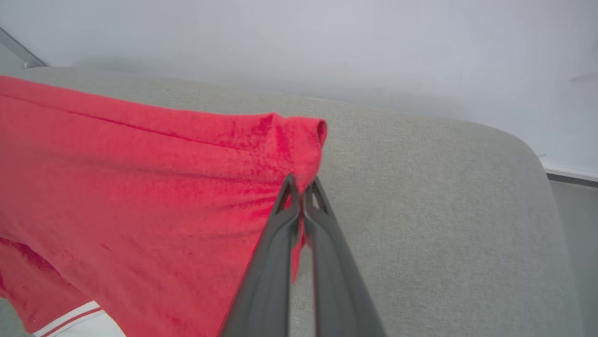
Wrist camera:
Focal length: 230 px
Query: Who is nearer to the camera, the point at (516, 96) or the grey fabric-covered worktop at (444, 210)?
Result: The grey fabric-covered worktop at (444, 210).
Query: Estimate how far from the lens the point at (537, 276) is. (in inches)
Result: About 10.6 inches.
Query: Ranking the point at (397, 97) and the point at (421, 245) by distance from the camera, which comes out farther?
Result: The point at (397, 97).
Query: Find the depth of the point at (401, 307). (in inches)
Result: About 9.9 inches.
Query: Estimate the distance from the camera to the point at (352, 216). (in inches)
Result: About 11.6 inches.
